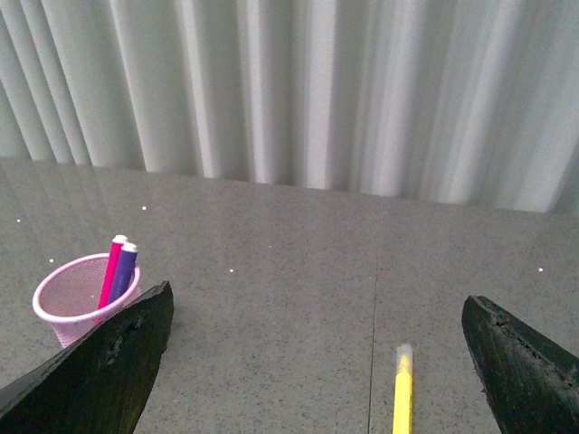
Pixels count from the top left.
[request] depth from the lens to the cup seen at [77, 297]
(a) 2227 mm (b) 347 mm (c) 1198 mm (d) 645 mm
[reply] b
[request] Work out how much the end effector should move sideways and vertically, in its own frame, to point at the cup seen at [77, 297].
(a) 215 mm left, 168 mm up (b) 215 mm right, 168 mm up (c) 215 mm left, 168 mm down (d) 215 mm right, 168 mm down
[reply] c
